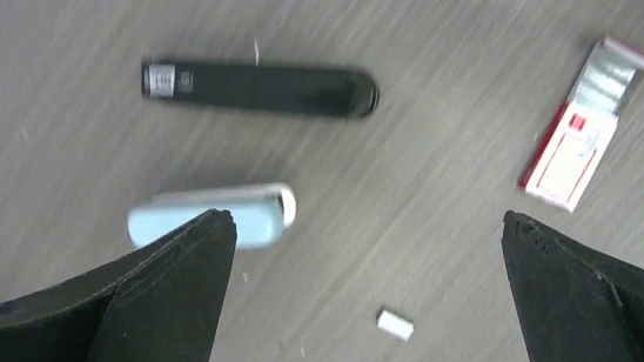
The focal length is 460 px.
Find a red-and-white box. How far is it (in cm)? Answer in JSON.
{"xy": [583, 127], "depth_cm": 31.5}
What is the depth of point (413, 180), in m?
0.332
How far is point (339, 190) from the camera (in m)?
0.333
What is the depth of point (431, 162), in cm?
33.0
